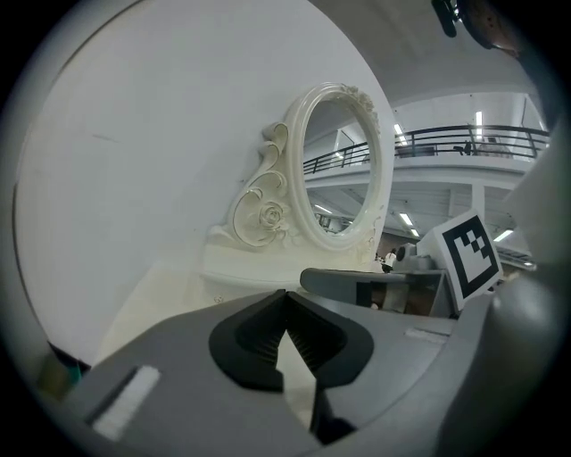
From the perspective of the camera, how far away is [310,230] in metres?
0.378

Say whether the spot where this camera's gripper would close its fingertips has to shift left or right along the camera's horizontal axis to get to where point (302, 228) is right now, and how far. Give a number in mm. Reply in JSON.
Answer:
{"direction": "right", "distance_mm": 43}

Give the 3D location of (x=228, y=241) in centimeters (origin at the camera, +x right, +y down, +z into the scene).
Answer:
(-12.4, 3.2, 28.4)

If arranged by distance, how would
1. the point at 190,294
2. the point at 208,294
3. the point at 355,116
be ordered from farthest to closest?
1. the point at 355,116
2. the point at 190,294
3. the point at 208,294

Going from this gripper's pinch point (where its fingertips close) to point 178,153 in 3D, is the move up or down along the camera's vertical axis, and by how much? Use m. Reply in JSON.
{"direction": "up", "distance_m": 0.215}

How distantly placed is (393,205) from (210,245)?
16.297 feet

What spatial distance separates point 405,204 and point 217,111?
4844mm

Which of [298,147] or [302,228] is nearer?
[298,147]

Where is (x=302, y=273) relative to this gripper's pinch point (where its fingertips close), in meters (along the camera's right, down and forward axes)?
(0.012, -0.003, 0.031)

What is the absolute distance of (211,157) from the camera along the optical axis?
0.267 meters

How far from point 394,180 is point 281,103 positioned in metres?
3.067

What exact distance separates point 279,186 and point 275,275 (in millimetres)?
235

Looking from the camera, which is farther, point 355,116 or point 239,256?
point 355,116

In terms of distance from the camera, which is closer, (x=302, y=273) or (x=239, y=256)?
(x=302, y=273)

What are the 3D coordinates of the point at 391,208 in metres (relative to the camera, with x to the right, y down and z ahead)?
(3.538, -0.626, 3.760)

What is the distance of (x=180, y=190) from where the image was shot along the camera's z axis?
24.7 cm

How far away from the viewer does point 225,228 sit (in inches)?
11.16

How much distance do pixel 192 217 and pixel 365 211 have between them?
659 millimetres

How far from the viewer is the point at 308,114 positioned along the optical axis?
0.310m

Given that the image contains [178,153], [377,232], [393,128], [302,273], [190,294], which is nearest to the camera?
[302,273]

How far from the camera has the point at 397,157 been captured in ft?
7.889

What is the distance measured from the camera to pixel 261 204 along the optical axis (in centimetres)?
31.2

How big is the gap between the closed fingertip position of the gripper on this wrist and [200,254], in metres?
0.266

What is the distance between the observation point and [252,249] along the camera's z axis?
0.316 m

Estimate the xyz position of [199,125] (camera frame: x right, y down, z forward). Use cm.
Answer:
(-19.8, -23.7, 23.6)

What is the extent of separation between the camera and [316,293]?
0.419 ft

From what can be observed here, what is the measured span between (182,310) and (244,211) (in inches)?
11.36
